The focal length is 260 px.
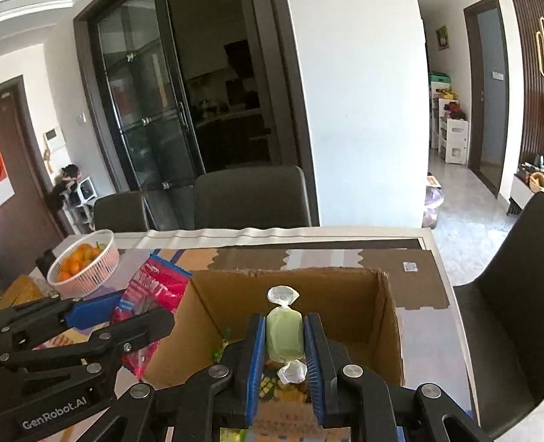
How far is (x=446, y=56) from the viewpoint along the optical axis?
2592 mm

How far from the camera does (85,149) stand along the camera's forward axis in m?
1.700

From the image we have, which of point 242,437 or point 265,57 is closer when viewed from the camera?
point 242,437

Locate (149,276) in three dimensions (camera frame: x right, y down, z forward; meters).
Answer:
(-0.080, 0.034, 0.155)

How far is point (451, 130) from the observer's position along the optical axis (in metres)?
2.562

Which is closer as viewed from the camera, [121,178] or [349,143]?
[349,143]

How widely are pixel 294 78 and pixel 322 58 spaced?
0.552 feet

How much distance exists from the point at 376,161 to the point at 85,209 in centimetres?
217.4

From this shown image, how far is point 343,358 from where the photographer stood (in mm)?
81

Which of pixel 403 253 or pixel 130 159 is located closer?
pixel 403 253

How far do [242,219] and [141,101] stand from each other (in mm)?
1389

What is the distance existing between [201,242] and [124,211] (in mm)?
430

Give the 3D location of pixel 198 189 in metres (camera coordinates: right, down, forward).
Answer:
(-0.236, -0.104, 0.817)

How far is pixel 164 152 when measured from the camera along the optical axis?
5.572 ft

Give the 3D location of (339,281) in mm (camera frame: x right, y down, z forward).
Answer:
(72, 64, 266)

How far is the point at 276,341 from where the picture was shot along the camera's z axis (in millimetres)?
106

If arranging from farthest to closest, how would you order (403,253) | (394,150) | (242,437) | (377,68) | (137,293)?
(394,150), (377,68), (403,253), (242,437), (137,293)

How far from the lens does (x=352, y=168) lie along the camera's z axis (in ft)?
4.174

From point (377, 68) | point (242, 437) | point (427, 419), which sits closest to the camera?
point (427, 419)

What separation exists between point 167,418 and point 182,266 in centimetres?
55.9

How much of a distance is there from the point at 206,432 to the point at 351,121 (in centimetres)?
128.5

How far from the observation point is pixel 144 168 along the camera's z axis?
1823 millimetres

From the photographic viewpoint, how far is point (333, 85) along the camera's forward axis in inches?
42.68
